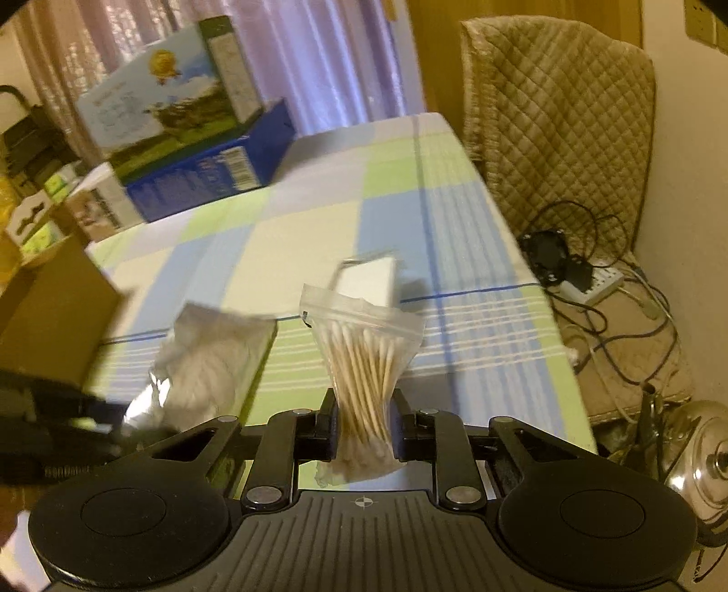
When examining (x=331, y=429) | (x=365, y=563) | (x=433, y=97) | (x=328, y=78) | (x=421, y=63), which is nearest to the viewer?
(x=365, y=563)

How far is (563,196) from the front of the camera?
0.585 m

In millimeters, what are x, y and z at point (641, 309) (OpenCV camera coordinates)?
(589, -11, 545)

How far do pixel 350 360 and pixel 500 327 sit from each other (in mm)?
160

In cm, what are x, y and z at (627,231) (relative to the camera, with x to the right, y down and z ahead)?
(61.7, -19.4, 60.2)

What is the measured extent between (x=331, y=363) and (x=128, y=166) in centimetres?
56.9

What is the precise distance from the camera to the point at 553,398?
0.205m

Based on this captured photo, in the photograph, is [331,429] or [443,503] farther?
[331,429]

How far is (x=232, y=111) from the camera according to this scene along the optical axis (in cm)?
39.6

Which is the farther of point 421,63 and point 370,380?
point 421,63

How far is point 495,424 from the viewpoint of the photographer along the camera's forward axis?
0.278 ft

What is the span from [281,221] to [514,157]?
430mm

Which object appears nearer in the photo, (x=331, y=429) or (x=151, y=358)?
(x=331, y=429)

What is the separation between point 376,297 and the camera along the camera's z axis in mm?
251

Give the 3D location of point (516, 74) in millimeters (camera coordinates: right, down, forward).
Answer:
(262, -413, 432)

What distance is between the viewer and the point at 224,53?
35.2 cm

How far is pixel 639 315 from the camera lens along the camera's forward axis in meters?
0.539

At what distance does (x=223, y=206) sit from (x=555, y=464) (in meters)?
0.545

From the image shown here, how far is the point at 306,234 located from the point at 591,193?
1.957 ft

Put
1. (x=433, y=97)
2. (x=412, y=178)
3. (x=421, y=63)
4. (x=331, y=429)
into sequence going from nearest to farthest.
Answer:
(x=331, y=429), (x=412, y=178), (x=421, y=63), (x=433, y=97)

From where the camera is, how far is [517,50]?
400 millimetres

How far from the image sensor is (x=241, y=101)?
0.420 metres

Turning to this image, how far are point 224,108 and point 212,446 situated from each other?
48.1cm
